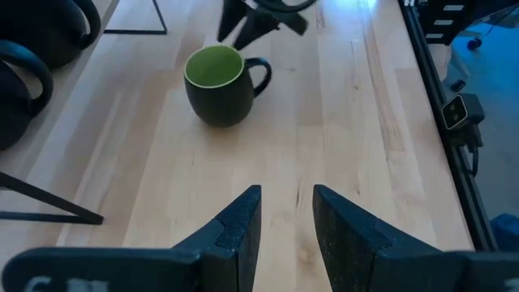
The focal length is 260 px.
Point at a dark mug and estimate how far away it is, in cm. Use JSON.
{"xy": [222, 92], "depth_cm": 35.0}
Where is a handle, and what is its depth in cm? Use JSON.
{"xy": [17, 55], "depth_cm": 21.4}
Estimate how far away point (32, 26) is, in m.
0.256
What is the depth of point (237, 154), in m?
0.414
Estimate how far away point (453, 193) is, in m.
0.375
